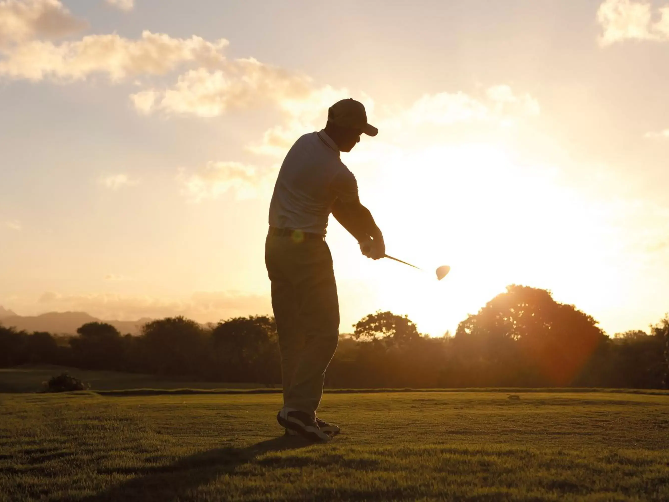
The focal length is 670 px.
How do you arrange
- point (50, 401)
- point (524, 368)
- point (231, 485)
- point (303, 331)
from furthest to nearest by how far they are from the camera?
point (524, 368) > point (50, 401) > point (303, 331) > point (231, 485)

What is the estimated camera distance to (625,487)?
383 cm

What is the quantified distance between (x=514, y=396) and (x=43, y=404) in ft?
39.8

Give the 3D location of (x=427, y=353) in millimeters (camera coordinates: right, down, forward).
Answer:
(9766, 10705, 70176)

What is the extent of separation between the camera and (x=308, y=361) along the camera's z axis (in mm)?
6365

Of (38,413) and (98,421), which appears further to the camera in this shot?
(38,413)

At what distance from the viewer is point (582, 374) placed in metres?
64.7

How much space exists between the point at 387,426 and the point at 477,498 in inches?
188

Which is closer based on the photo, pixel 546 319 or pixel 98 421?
pixel 98 421

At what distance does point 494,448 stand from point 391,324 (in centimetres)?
7055

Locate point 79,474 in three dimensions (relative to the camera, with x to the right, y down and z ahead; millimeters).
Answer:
(-1722, 1509, 4485)

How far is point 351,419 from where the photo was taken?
9.35m

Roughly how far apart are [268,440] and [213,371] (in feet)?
242

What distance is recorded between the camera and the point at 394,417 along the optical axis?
9.97m

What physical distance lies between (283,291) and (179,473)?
8.38 ft

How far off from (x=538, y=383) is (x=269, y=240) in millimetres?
62111

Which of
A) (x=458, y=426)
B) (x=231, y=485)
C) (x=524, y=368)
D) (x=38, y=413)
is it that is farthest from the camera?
(x=524, y=368)

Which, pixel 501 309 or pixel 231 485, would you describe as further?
pixel 501 309

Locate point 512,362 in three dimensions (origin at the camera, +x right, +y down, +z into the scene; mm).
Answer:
(17925, 11206, 67579)

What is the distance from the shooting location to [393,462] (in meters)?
4.63

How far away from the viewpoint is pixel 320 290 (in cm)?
647

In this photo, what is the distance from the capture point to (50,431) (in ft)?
24.3

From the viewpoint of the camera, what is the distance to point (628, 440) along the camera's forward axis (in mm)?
6701
